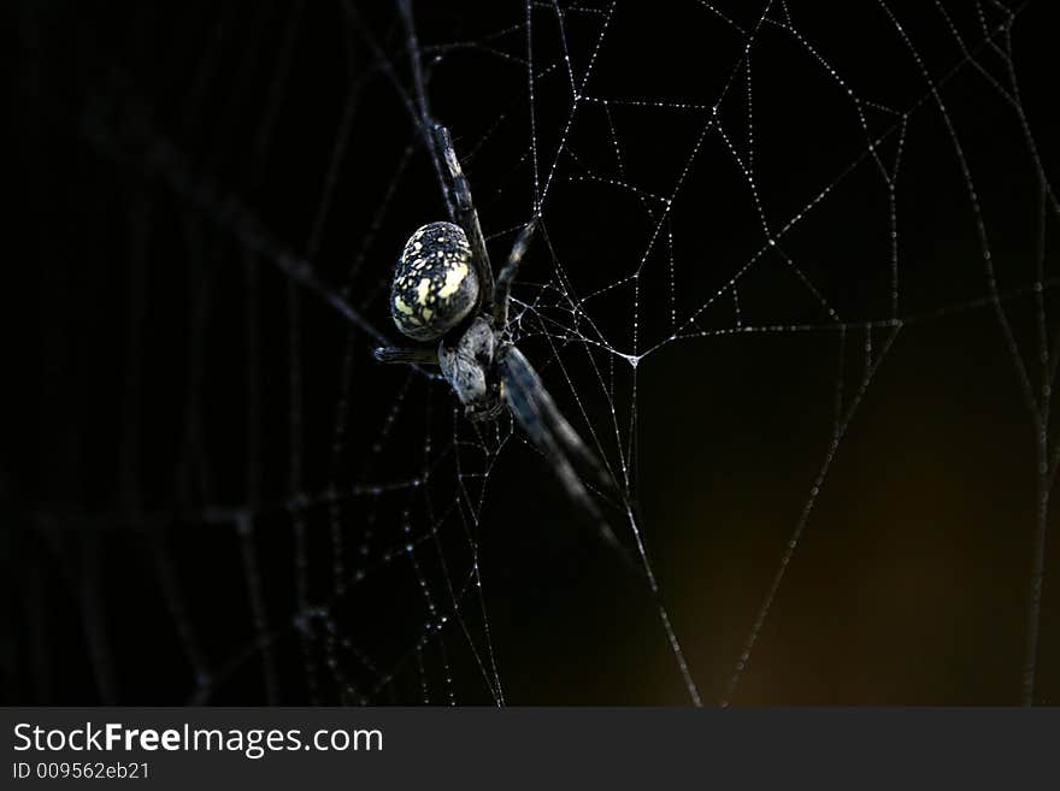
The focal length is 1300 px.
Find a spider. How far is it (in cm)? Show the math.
Pixel: (480, 326)
Endpoints: (429, 128), (599, 521)
Apparent size = √((599 - 429)² + (521 - 128)²) = 428 px
True size ≈ 3.3 cm
Depth = focal length × true size / apparent size = 1300 × 3.3 / 428 = 10.0 cm
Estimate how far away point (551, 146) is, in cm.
10.7
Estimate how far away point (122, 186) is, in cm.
11.4
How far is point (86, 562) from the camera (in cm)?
11.8
